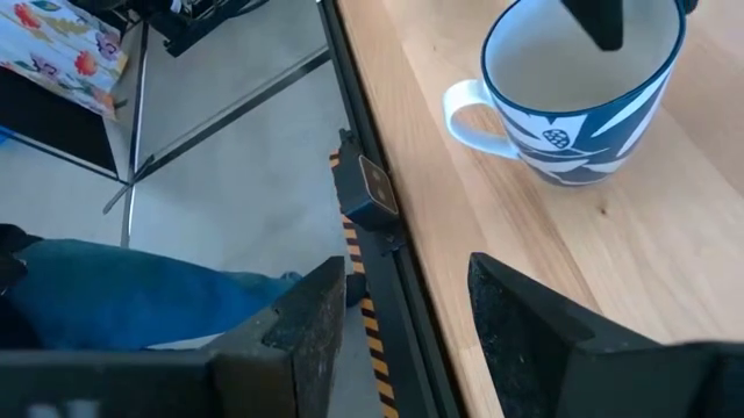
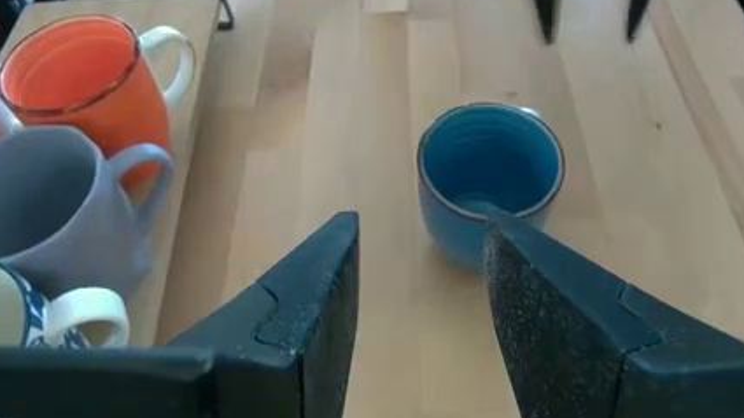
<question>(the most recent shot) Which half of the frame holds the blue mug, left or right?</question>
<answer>right</answer>
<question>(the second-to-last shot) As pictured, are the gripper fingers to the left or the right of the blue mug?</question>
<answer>left</answer>
